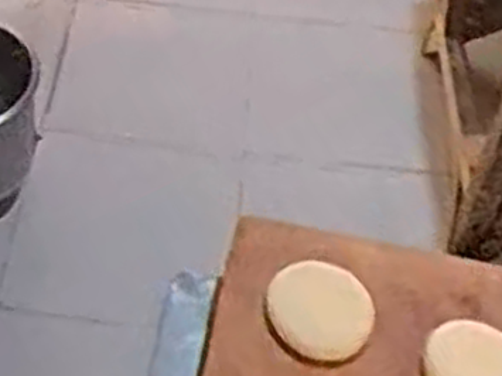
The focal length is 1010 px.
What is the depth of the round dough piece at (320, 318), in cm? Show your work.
Edges: (265, 312), (375, 312)
Real span ≈ 7.1 cm
Apparent span = 375 - 265 = 110 px
Distance from the camera = focal length · real span / apparent span = 1010 · 7.1 / 110 = 65.2 cm
